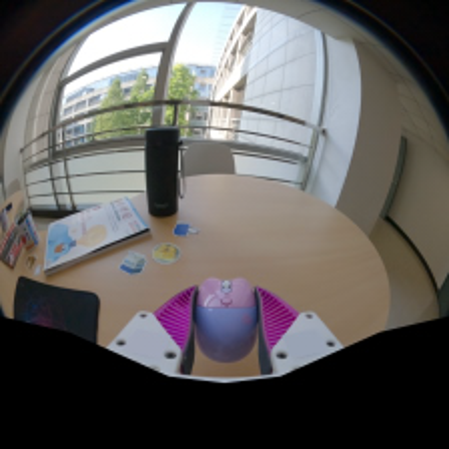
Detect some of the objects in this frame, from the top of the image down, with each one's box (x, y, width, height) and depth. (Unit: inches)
- black cylindrical speaker: [144, 126, 36, 90], 13.4 in
- gray chair: [184, 142, 51, 34], 41.4 in
- blue sticker: [174, 222, 16, 15], 15.2 in
- yellow round sticker: [152, 243, 28, 22], 12.5 in
- blue sticker: [120, 251, 26, 24], 11.1 in

